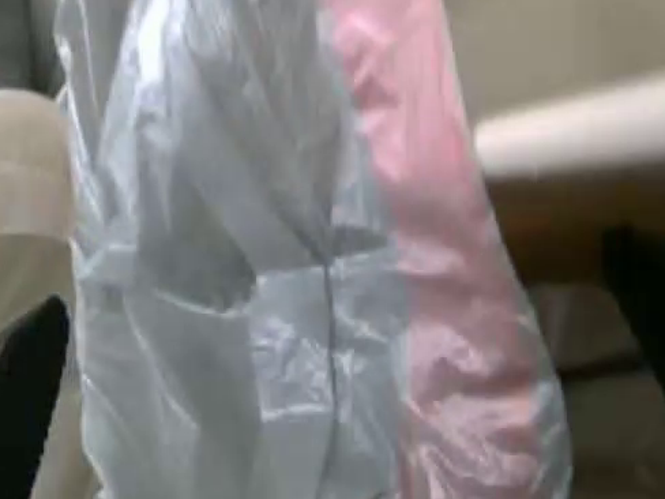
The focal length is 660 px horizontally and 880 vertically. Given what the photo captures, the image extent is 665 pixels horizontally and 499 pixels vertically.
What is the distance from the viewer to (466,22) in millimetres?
402

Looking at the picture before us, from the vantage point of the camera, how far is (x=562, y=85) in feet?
1.339

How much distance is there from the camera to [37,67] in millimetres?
678

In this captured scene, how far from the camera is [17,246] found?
1.303 ft

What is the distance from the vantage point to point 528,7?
381mm

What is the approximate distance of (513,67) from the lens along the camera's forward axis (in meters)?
0.413
